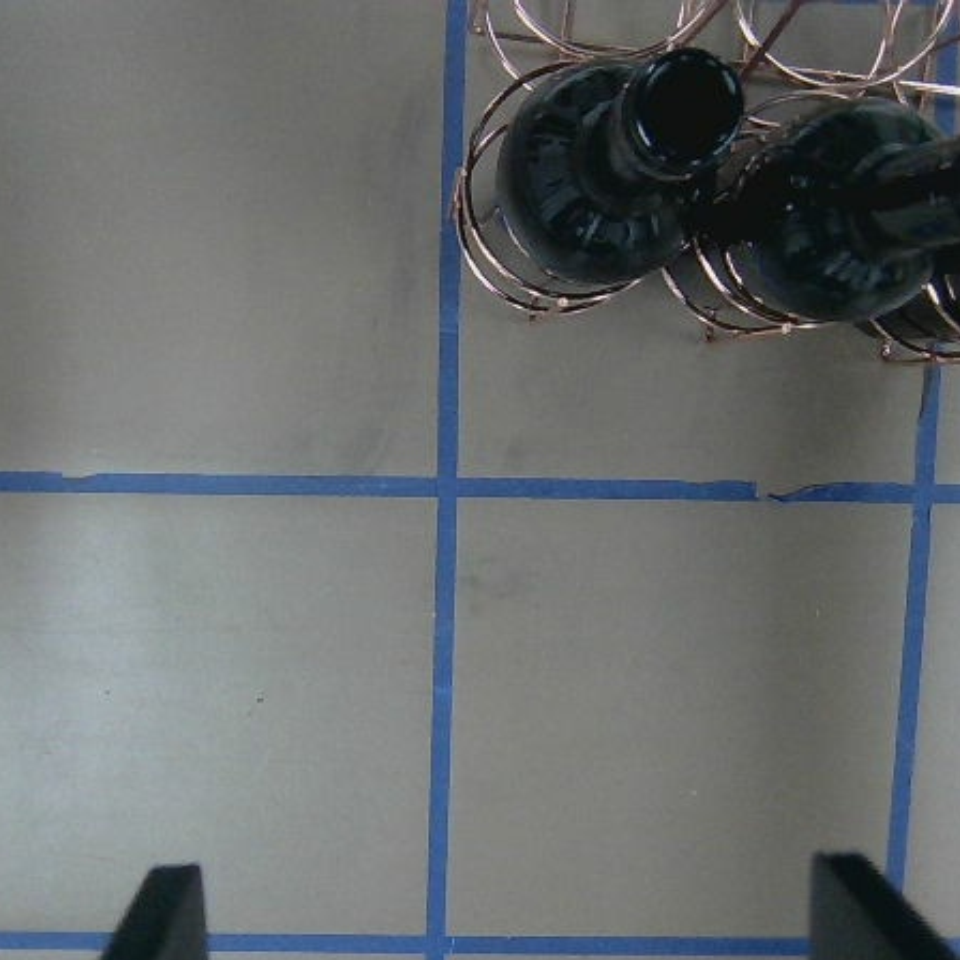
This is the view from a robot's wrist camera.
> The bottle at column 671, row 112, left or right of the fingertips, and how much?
Right: 45 mm.
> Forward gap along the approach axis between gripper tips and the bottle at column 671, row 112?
83 mm.
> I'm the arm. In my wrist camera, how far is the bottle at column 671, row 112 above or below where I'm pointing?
Up: 145 mm.
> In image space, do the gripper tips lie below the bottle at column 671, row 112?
Yes.
